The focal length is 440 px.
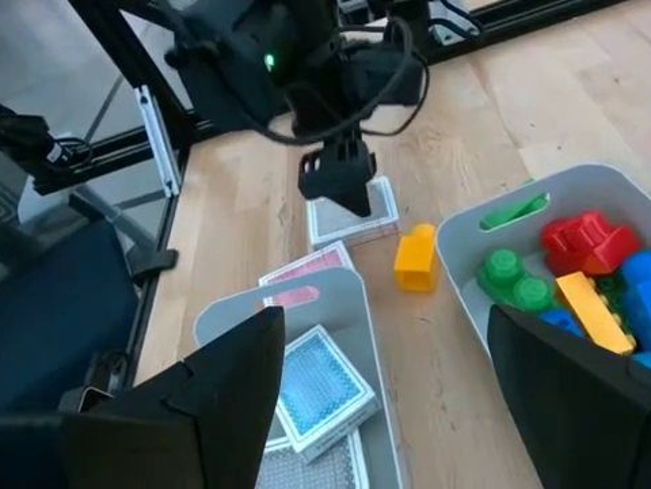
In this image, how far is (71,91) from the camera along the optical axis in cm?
319.4

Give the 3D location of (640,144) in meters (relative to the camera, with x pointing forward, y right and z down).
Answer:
(0.397, 0.296, -0.094)

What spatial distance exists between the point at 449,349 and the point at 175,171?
44.8cm

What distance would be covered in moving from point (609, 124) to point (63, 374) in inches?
40.07

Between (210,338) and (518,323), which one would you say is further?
(210,338)

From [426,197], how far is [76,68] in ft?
12.60

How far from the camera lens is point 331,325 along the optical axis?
374 millimetres

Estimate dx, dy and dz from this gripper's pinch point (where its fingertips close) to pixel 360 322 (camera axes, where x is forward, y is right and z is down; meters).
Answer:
(0.260, 0.015, 0.046)

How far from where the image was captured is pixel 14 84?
360.8 centimetres

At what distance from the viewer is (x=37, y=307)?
3.424ft

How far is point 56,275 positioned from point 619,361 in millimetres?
1250

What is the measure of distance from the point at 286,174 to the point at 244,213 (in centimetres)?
7.3

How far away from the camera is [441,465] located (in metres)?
0.29

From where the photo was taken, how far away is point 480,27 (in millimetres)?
572

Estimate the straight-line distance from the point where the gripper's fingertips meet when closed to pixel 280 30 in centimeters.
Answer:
22.7

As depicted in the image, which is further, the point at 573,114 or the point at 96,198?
the point at 96,198

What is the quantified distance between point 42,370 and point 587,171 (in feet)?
3.35

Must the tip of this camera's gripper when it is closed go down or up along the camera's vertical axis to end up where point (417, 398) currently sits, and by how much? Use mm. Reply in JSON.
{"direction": "down", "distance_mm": 96}

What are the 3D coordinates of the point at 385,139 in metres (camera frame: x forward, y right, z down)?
(0.529, 0.073, -0.127)

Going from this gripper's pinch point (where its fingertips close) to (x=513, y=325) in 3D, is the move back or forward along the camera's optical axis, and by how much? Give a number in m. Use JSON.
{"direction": "back", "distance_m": 0.019}

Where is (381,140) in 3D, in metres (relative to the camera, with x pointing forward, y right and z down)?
(0.529, 0.068, -0.125)

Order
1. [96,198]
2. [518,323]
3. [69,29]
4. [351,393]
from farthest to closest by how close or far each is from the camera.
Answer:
[69,29], [96,198], [351,393], [518,323]

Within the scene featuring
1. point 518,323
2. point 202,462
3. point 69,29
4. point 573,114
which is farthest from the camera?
point 69,29

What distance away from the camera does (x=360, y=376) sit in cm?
31.1

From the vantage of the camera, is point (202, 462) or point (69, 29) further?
point (69, 29)

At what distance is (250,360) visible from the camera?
0.257 ft

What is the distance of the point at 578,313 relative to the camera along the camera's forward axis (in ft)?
0.95
